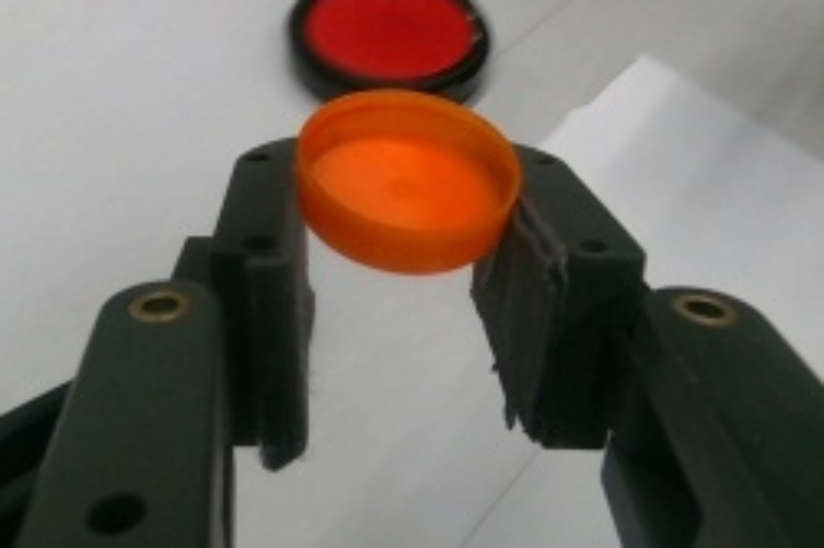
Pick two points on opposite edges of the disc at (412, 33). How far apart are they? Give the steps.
Actual span ≈ 6.6 cm
Opposite edges: (290, 31), (487, 35)
Span in pixels = √((487 − 290)² + (35 − 31)²) = 197 px
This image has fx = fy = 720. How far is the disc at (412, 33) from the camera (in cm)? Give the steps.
Depth = focal length × actual span / span in pixels = 720 × 6.6 / 197 = 24.1 cm
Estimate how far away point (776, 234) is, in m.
0.210
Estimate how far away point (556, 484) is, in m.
0.165
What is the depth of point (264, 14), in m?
0.260
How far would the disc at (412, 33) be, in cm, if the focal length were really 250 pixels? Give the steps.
Depth = focal length × actual span / span in pixels = 250 × 6.6 / 197 = 8.4 cm
